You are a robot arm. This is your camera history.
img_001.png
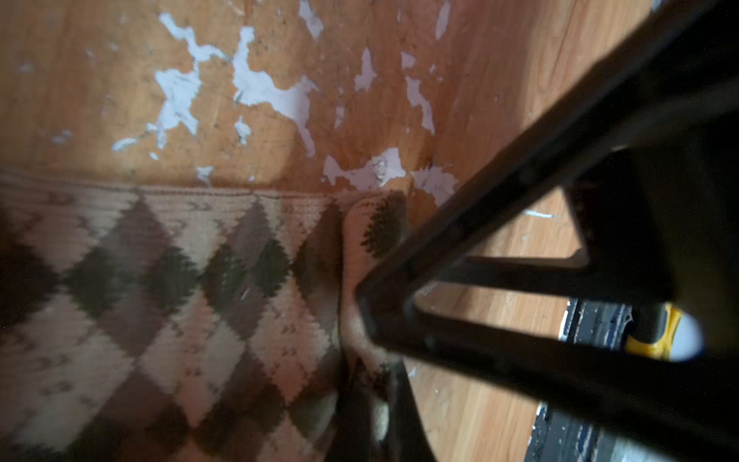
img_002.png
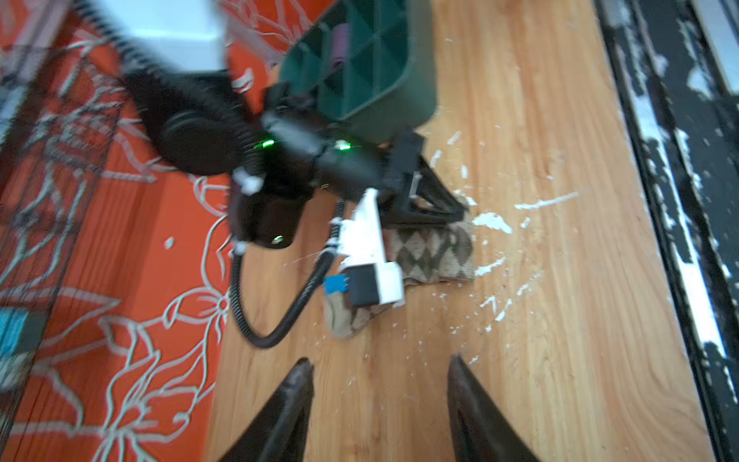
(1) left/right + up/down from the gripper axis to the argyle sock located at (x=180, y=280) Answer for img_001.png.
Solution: Shift it 5.1 centimeters to the left and 4.4 centimeters up.
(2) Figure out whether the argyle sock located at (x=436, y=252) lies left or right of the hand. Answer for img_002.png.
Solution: Right!
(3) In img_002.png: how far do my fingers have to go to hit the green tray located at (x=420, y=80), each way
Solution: The green tray located at (x=420, y=80) is 5.6 centimeters to the right, 9.1 centimeters up and 27.8 centimeters forward.
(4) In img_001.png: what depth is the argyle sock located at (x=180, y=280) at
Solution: 6.9 centimeters from the camera.
